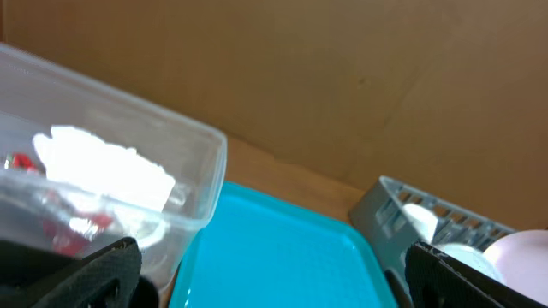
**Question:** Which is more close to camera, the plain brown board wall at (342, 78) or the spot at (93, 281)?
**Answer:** the spot at (93, 281)

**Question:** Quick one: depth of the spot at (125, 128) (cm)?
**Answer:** 36.4 centimetres

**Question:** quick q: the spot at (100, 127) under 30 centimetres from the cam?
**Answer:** no

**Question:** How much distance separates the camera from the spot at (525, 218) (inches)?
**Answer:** 30.9 inches

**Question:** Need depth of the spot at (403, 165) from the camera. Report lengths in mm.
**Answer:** 692 millimetres

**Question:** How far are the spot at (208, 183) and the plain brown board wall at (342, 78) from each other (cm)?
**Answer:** 38.2 centimetres

